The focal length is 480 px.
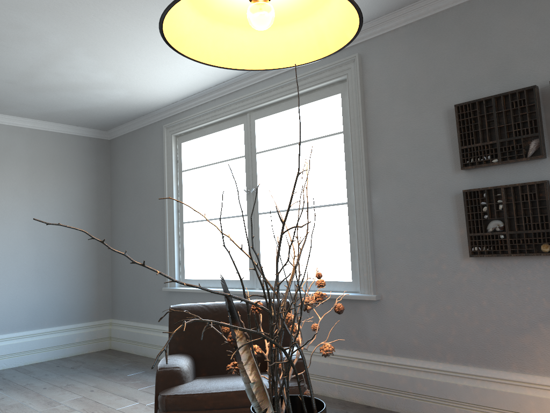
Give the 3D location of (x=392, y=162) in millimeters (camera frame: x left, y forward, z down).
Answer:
(-831, 3371, -292)

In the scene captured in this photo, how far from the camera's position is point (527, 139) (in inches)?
109

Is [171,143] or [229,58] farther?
[171,143]

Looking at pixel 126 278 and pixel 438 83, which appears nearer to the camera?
pixel 438 83

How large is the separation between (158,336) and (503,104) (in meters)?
4.08

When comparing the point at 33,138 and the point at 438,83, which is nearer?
the point at 438,83

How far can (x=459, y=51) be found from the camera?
3.07m

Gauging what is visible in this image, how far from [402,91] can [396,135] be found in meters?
0.31

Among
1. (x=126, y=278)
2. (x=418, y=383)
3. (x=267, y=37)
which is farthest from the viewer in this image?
(x=126, y=278)

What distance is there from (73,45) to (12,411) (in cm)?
281

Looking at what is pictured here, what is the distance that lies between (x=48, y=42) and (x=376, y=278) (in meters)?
2.98

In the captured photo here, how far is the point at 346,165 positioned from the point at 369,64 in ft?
2.52

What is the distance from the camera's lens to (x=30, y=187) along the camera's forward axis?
5.45 metres

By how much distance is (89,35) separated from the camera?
348cm

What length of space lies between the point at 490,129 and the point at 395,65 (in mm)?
857

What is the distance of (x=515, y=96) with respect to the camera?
2802mm

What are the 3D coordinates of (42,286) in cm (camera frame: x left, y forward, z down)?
(266, 543, 95)

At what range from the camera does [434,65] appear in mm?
3182

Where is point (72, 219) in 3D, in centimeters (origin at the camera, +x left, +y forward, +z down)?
(245, 576, 19)

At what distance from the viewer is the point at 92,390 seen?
4.09 m

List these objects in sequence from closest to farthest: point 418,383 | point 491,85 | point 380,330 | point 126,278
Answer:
1. point 491,85
2. point 418,383
3. point 380,330
4. point 126,278

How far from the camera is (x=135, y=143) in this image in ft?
19.0

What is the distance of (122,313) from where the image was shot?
5.82 m
